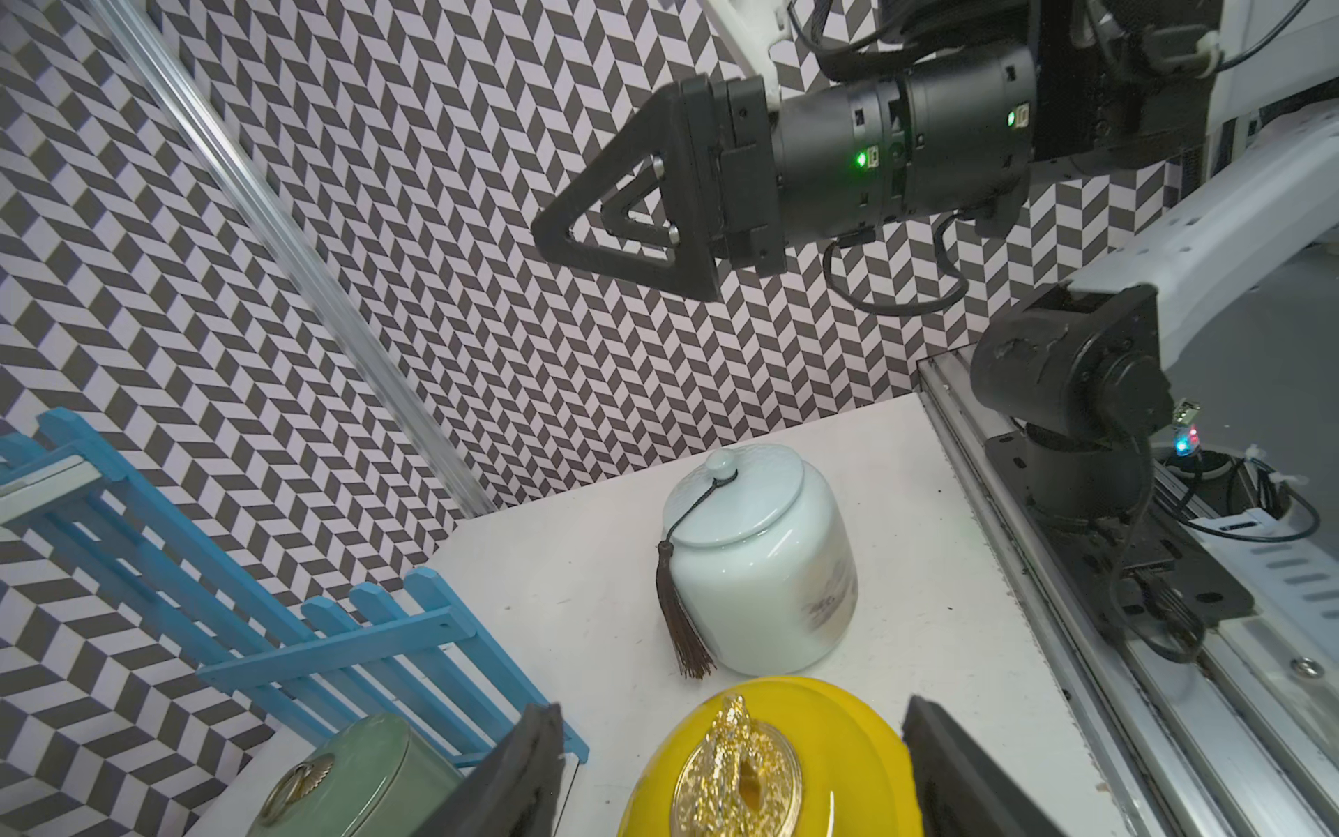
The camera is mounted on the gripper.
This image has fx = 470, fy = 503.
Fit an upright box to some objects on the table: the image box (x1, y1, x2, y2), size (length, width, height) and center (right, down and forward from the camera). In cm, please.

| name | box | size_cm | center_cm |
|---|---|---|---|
| white ceramic jar | [663, 444, 858, 676] | [10.4, 7.0, 12.1] | [6.5, 10.0, 29.3] |

